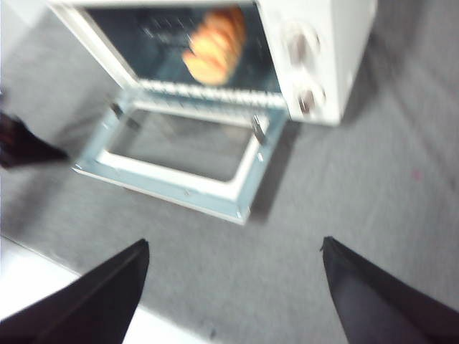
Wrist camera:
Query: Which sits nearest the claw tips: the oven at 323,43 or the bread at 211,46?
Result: The oven
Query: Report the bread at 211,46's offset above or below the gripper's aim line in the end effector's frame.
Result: Up by 70 mm
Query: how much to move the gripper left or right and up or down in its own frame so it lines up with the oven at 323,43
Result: Right by 82 mm, then up by 74 mm
